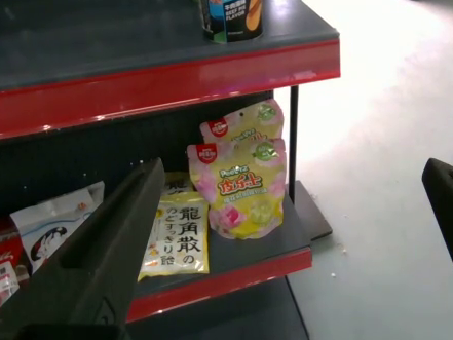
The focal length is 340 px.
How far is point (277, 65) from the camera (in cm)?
36.4
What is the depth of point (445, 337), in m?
1.096
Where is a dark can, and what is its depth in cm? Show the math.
Position in the image: (231, 13)
Endpoints: (202, 20), (261, 20)
Size in the image = 261 − 202 = 59 px
Real size ≈ 6.1 cm
Depth = focal length × real size ÷ size in the image = 340 × 6.1 ÷ 59 = 35.2 cm
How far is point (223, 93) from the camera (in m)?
0.362
